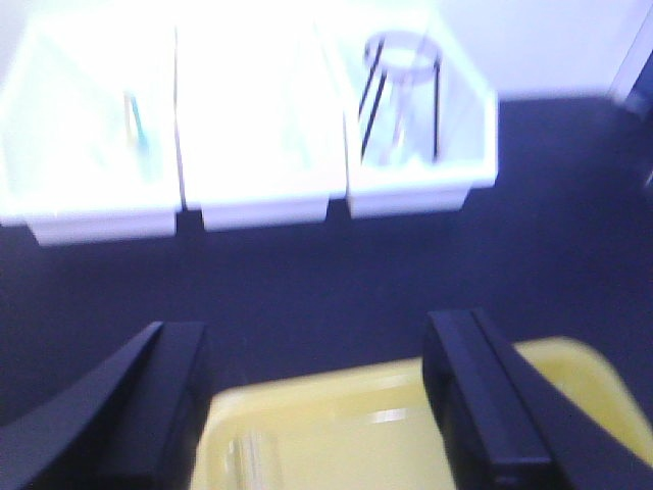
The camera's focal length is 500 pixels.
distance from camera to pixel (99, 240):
50 cm
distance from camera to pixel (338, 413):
38 cm
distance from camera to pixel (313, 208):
53 cm
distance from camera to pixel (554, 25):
67 cm
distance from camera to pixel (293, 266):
49 cm
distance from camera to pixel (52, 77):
55 cm
